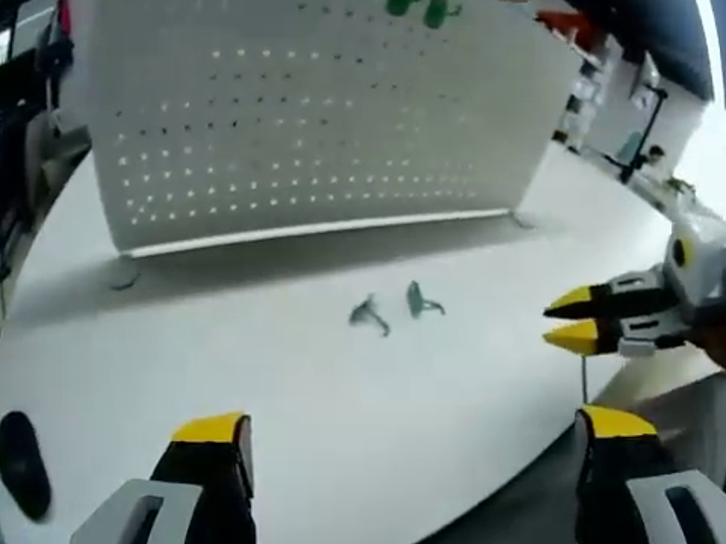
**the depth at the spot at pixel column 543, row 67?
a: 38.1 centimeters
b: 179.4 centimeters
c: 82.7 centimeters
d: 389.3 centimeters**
a

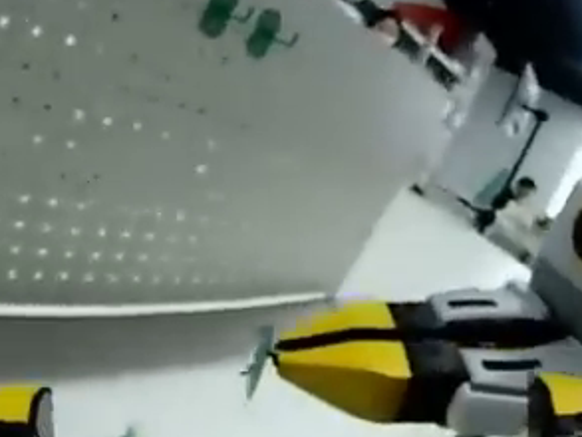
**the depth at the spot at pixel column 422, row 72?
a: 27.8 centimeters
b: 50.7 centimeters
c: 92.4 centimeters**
b

